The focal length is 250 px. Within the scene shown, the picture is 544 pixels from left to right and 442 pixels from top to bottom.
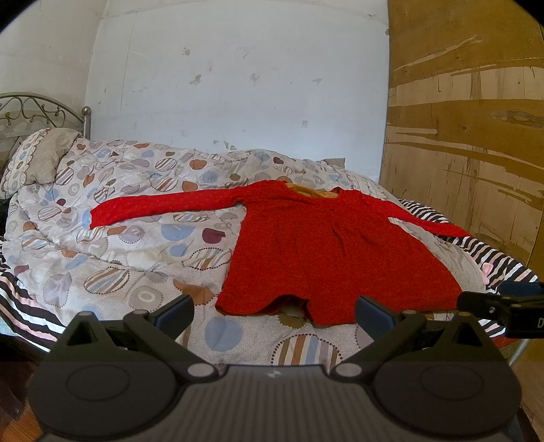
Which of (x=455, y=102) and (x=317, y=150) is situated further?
(x=317, y=150)

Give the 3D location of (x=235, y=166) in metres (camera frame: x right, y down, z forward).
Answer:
(-0.135, -0.233, 0.829)

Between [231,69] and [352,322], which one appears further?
[231,69]

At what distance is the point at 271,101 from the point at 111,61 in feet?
4.38

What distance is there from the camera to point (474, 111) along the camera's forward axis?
734 mm

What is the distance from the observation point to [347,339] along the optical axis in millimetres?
269

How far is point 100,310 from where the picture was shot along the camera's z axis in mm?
260

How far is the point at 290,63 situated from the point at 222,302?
1701 mm

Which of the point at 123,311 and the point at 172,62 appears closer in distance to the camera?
the point at 123,311

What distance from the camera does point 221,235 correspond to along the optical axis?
459 millimetres

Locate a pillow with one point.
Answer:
(37, 160)

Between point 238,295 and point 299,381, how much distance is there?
0.26m

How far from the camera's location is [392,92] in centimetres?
144.6

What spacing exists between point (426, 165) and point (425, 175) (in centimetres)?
5.6

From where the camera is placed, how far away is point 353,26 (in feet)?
4.31

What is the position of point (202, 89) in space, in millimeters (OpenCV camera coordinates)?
(-490, -990, 1462)

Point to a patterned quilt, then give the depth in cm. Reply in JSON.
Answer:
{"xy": [119, 245], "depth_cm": 40.1}

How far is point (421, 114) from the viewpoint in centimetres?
114.7

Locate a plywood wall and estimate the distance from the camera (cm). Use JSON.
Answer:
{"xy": [469, 136], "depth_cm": 79.7}

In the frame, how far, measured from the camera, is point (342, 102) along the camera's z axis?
1547 millimetres
